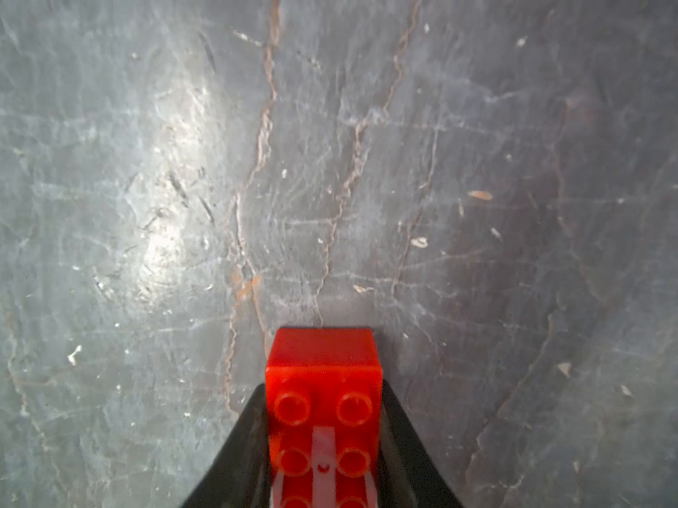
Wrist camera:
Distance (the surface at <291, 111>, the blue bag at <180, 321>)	no blue bag visible
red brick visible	yes
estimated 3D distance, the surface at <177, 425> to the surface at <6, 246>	79 mm
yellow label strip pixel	no yellow label strip in this image
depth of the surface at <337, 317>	94 mm
